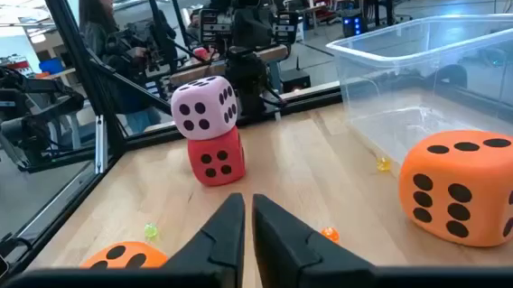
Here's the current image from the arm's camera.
Moving straight along its axis, the tool tip reaches the level of the die at (455, 176) after 12.2 centimeters.
With respect to the fingers, the die at (455, 176) is located on the right.
